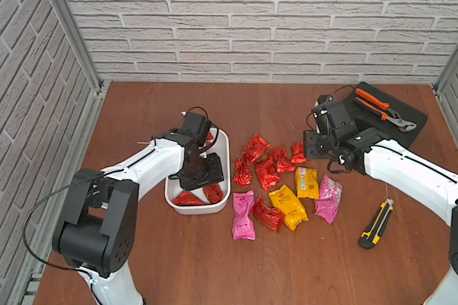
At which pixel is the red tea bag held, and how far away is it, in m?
(242, 176), 0.981 m
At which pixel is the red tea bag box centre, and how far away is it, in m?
(266, 170), 0.987 m
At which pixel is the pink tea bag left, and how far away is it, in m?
(243, 223), 0.874 m
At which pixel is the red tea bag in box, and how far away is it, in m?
(255, 147), 1.036 m
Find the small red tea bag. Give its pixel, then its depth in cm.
(273, 219), 89.2 cm
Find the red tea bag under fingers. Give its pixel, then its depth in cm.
(279, 154), 102.1 cm
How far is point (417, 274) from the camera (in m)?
0.848
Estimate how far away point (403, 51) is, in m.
1.172
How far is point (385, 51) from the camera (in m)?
1.172
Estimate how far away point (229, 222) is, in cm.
91.8
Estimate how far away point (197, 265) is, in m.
0.861
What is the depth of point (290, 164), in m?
1.009
